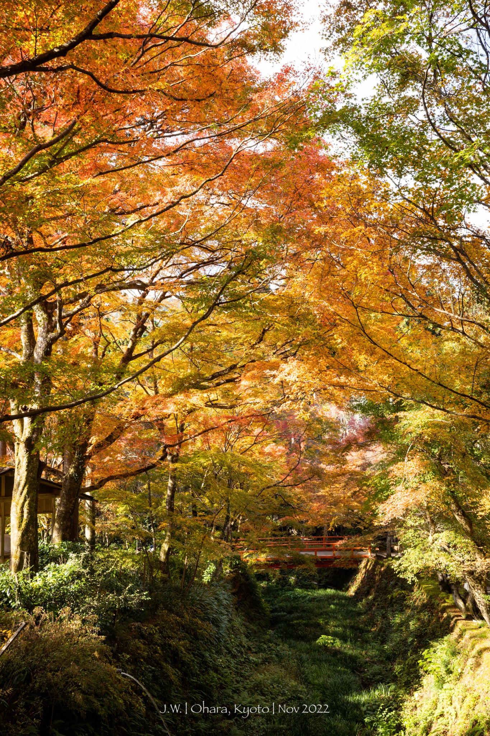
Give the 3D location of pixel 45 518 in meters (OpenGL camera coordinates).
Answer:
(-5.90, -4.46, -13.91)

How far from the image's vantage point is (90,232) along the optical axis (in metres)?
5.62

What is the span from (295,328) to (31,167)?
5.10m

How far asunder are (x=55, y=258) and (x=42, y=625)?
486 cm

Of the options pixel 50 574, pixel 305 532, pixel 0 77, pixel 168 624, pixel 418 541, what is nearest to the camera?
pixel 0 77

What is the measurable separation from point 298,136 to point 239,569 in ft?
46.0

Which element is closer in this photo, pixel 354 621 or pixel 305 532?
pixel 354 621

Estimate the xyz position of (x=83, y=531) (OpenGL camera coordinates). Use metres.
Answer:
(-6.32, -6.40, -18.41)

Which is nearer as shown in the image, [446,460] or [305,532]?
[446,460]

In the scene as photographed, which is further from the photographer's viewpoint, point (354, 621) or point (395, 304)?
point (354, 621)

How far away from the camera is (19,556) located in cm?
755

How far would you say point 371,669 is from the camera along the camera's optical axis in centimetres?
1198

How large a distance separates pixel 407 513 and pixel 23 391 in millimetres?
10495

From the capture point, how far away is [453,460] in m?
9.12

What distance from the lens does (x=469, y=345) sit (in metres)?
8.72

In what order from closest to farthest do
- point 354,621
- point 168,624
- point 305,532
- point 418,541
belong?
point 168,624
point 418,541
point 354,621
point 305,532

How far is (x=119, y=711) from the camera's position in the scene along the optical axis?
20.3 feet

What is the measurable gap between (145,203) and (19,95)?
299 centimetres

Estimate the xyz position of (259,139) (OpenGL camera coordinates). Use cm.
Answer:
(20, 322, -661)

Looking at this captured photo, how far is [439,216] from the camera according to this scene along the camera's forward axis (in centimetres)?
568

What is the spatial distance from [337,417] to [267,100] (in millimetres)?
31674

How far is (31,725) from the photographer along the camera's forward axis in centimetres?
465

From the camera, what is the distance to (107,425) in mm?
9367
